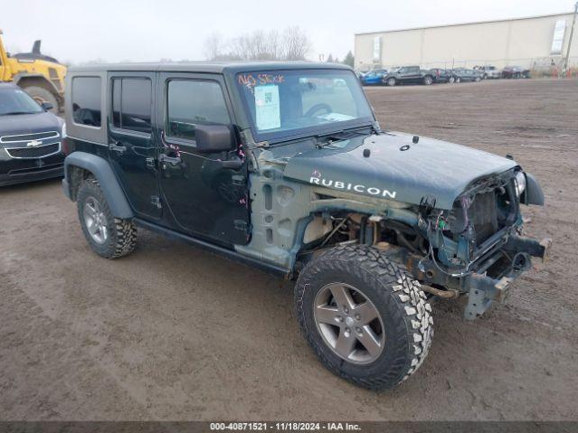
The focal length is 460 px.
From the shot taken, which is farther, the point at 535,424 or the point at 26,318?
the point at 26,318

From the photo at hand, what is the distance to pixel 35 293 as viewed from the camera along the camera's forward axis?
426 cm

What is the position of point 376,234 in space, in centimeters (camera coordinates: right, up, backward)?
(59, -12, -307)

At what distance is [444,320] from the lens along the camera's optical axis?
3.66 metres

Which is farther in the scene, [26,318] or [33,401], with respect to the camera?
[26,318]

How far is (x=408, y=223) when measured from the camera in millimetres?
2719

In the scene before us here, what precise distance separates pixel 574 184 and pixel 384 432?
5.99 m

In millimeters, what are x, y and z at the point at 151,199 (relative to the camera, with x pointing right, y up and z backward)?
(-1281, 160, -4249)

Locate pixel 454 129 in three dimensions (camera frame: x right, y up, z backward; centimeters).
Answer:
(463, 243, -1277)

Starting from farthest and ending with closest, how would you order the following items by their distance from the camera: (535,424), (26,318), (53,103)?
1. (53,103)
2. (26,318)
3. (535,424)

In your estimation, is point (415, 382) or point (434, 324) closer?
point (415, 382)

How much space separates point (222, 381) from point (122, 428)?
0.66 meters

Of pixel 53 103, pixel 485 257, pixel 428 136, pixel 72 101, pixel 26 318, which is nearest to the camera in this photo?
pixel 485 257

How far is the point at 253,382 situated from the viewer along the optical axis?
9.90 feet

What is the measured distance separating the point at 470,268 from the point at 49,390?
9.27 feet

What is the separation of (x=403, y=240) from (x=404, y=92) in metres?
26.6

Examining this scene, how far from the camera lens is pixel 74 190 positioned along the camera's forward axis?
527 cm

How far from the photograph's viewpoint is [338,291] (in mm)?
2919

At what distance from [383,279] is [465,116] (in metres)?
14.6

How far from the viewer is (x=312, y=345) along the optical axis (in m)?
3.14

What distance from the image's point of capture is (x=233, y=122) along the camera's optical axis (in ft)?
11.0

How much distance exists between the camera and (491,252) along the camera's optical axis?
3.17m

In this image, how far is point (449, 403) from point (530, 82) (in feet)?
127
